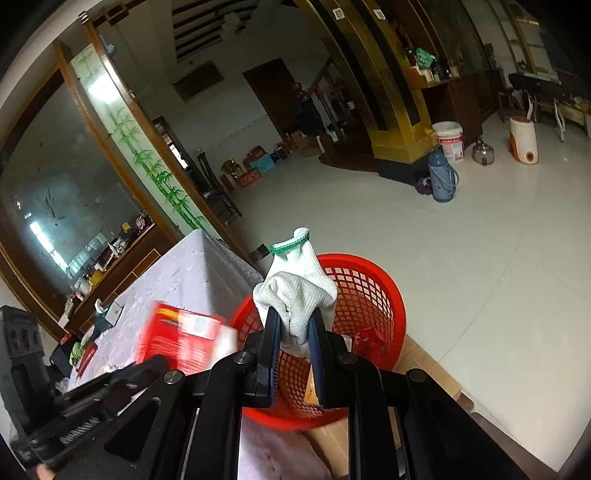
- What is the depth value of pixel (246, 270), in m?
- 0.909 m
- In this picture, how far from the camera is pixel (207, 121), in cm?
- 374.4 cm
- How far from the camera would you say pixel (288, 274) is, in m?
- 0.125 m
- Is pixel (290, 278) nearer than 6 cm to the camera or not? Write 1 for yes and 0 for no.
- 0
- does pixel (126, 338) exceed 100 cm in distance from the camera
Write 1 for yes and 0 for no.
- 0
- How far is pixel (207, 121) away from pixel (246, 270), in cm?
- 420.8 cm
